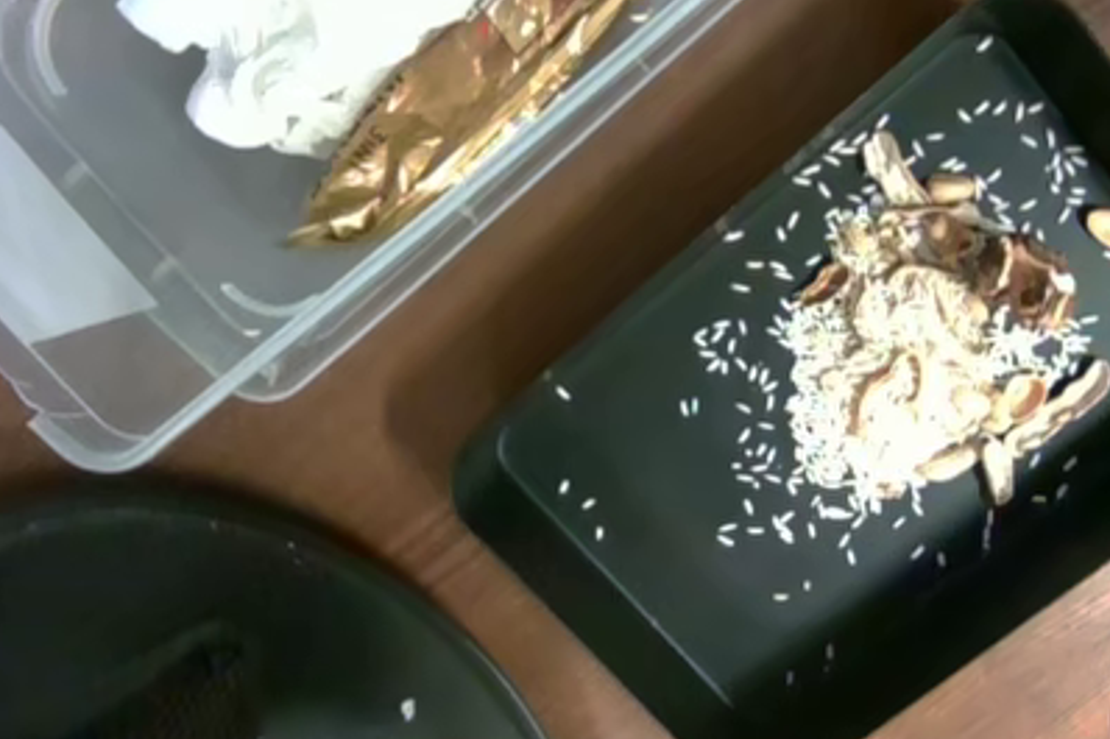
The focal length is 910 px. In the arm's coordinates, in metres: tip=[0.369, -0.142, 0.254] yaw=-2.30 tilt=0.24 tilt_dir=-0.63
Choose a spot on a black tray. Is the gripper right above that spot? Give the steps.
Black tray: pixel (773, 642)
Going straight down, the gripper lands at: (702, 309)
Error right in the picture ≈ 0.031 m
Error up in the picture ≈ -0.143 m
Picture right, in the arm's axes = (cos(yaw), sin(yaw)) = (cos(-2.30), sin(-2.30)) = (-0.666, -0.746)
Picture up, in the arm's axes = (-sin(yaw), cos(yaw)) = (0.746, -0.666)
Move = error right × picture right + error up × picture up = 0.031 × (-0.666, -0.746) + (-0.143) × (0.746, -0.666) = (-0.127, 0.072) m
New position = tip + move = (0.369, -0.142) + (-0.127, 0.072) = (0.242, -0.070) m
Distance to move = √((-0.127)² + 0.072²) = 0.146 m
Lined up (within 0.02 m)? 0.146 ≥ 0.02, so no
